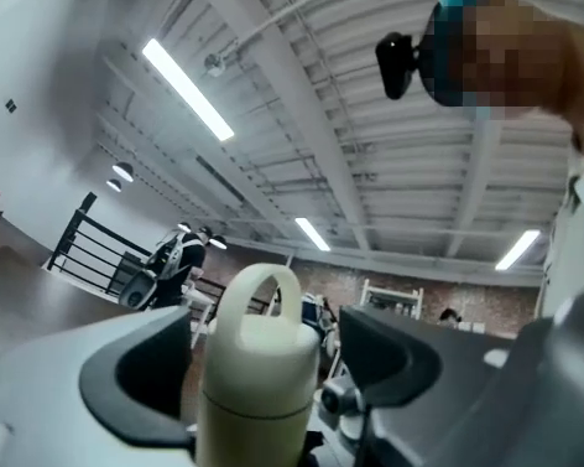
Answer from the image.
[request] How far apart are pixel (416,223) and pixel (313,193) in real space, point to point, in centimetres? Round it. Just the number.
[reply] 170
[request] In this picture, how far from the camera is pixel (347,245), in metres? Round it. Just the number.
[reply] 3.97
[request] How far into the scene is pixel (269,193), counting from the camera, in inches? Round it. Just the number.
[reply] 134
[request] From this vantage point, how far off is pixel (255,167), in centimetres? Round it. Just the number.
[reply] 280
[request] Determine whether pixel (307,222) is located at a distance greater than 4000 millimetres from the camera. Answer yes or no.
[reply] no
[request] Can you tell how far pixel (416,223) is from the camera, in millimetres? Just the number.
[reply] 2716
